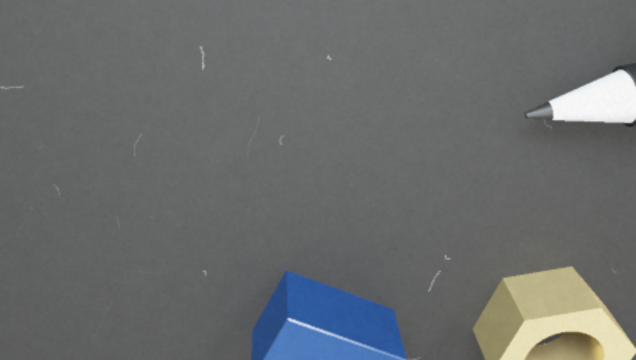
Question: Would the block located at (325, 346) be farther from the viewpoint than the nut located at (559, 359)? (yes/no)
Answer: No

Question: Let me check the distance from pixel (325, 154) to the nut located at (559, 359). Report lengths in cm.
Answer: 10.8 cm

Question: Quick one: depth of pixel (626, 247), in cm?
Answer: 21.0 cm

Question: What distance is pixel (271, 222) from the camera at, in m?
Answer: 0.197 m

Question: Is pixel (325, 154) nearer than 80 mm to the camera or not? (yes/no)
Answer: No

